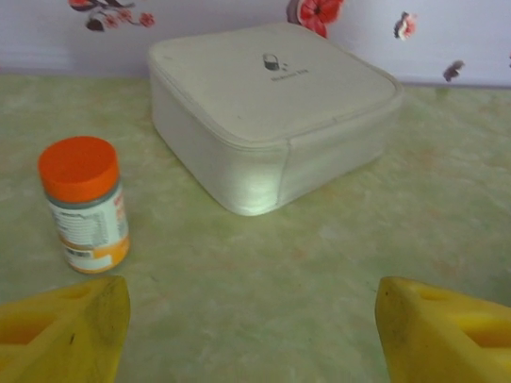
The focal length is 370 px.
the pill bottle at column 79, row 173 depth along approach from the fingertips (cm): 14.0
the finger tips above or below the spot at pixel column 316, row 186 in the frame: below
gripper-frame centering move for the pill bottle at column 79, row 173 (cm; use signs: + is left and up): 11.7, -5.8
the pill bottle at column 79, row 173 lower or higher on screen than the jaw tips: higher
